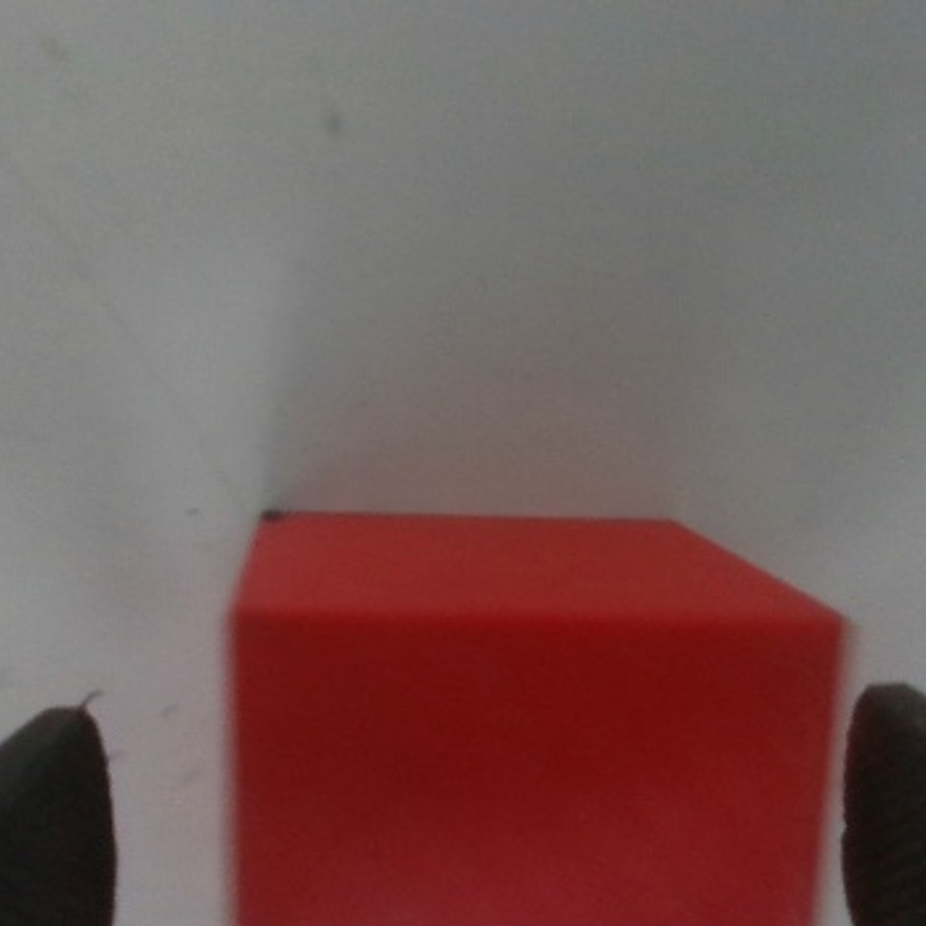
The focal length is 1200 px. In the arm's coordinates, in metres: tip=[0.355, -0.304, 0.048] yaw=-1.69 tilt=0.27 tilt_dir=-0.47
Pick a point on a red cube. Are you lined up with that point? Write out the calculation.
Red cube: pixel (533, 733)
Going straight down, the gripper lands at: (487, 774)
Error right in the picture ≈ 0.003 m
Error up in the picture ≈ 0.006 m
Picture right, in the arm's axes = (cos(yaw), sin(yaw)) = (cos(-1.69), sin(-1.69)) = (-0.119, -0.993)
Picture up, in the arm's axes = (-sin(yaw), cos(yaw)) = (0.993, -0.119)
Move = error right * picture right + error up * picture up = 0.003 * (-0.119, -0.993) + 0.006 * (0.993, -0.119) = (0.006, -0.004) m
Target = tip + move = (0.355, -0.304) + (0.006, -0.004) = (0.361, -0.308) m
Length of the move = sqrt(0.006^2 + (-0.004)^2) = 0.007 m
Lined up (within 0.02 m)? 0.007 < 0.02, so yes
